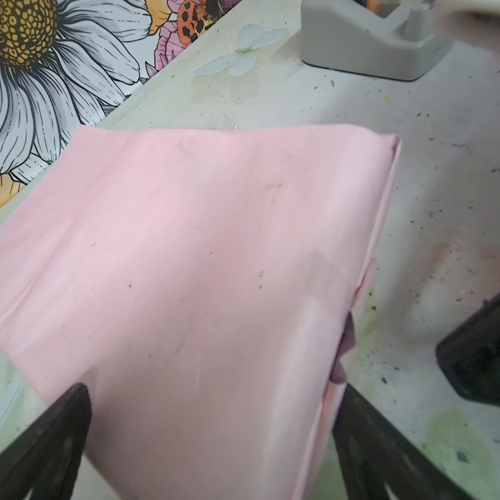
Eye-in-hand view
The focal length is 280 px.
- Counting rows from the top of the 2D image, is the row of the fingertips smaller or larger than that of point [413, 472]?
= smaller
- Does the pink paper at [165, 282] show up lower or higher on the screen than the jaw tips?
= higher
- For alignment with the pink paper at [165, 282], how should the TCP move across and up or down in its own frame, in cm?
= 1.7 to the left, 2.4 up
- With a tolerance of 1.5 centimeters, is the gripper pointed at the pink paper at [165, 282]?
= no
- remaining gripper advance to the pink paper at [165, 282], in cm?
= 3.1
